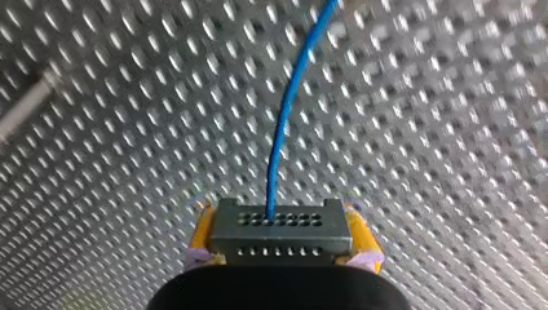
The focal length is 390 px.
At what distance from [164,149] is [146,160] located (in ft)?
0.062

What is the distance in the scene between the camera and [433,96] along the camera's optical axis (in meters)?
0.200

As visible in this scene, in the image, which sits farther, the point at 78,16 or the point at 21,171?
the point at 21,171

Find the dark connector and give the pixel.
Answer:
(281, 225)

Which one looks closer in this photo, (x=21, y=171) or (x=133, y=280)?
(x=21, y=171)

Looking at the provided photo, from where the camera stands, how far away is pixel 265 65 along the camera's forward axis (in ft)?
0.647

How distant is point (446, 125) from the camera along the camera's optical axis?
8.35 inches

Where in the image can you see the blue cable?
(286, 109)

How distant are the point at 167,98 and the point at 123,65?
0.092 ft

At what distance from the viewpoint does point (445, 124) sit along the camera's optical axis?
0.212m

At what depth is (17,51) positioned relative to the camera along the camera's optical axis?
0.677 ft

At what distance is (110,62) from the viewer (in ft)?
0.676

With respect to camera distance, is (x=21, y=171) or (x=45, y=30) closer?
(x=45, y=30)

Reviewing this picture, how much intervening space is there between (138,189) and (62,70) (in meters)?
0.097

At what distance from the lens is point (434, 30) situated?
0.176m

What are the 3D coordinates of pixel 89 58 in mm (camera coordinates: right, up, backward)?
(-98, 56, -206)

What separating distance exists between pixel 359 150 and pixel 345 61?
0.060 m

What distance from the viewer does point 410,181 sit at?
0.803 ft

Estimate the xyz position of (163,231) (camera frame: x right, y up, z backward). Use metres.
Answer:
(-0.091, -0.053, -0.315)
